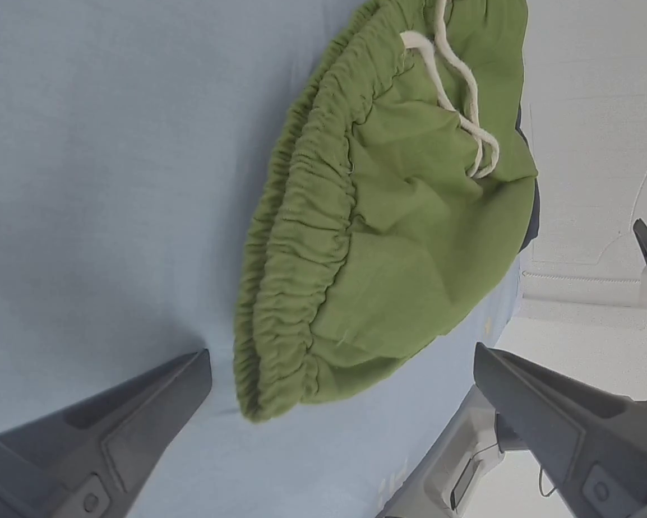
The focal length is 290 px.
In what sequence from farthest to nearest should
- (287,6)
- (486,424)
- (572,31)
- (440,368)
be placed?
1. (572,31)
2. (486,424)
3. (440,368)
4. (287,6)

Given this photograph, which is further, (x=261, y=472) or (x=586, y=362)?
(x=586, y=362)

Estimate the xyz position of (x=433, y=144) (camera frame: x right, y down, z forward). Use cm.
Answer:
(5.8, -5.9, 13.9)

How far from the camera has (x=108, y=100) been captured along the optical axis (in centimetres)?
6.0

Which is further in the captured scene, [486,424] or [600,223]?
[600,223]

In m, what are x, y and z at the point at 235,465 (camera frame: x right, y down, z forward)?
(-0.037, 0.087, 0.109)

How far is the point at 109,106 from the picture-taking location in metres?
0.06

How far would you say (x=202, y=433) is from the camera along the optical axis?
0.10 m

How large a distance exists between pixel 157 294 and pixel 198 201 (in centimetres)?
3.0

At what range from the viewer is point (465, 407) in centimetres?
42.0

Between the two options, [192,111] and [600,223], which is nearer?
[192,111]

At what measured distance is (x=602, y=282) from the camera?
625 millimetres

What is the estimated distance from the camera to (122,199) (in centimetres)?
6.9

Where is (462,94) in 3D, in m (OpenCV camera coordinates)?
(0.089, -0.103, 0.154)

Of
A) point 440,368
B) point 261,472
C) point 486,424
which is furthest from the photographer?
point 486,424

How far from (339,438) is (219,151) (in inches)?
6.59

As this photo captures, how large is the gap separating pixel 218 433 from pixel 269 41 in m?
0.15

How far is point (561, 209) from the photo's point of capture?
68.4 centimetres

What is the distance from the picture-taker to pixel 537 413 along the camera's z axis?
0.197 ft

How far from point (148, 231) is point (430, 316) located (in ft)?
0.38

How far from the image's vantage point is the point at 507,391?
0.245 feet

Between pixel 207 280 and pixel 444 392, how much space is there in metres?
0.33

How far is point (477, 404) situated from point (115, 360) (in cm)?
51.3
